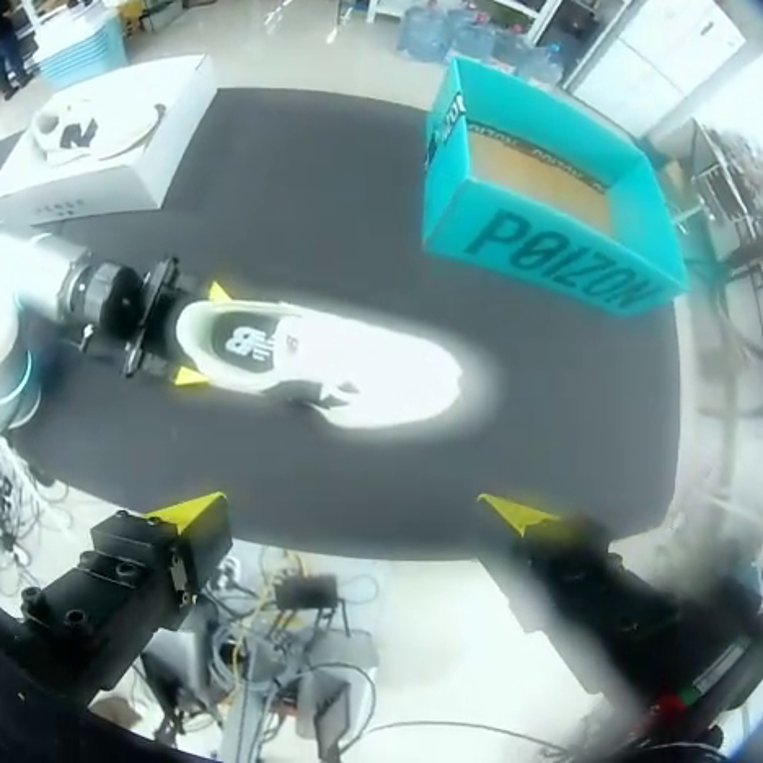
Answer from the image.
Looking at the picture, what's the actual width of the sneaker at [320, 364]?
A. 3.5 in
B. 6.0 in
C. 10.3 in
A. 3.5 in
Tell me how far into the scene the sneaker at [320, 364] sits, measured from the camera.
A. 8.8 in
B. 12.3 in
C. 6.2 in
B. 12.3 in
